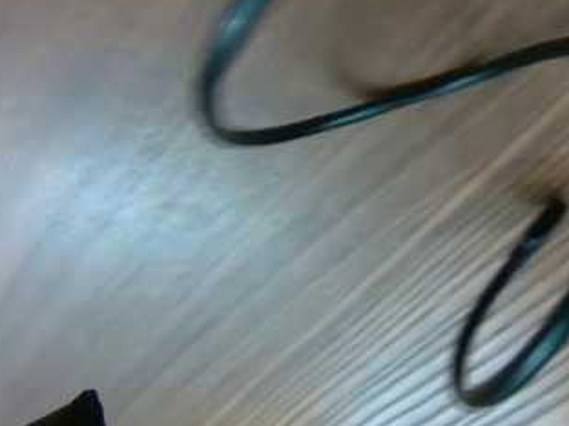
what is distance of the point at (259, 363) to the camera 28.4cm.
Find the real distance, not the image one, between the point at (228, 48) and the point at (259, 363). 14.6cm.
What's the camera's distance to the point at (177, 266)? 27.2cm.
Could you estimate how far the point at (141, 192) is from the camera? 26.0cm.
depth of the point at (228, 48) 22.0cm.
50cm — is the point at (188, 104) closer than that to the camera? Yes.
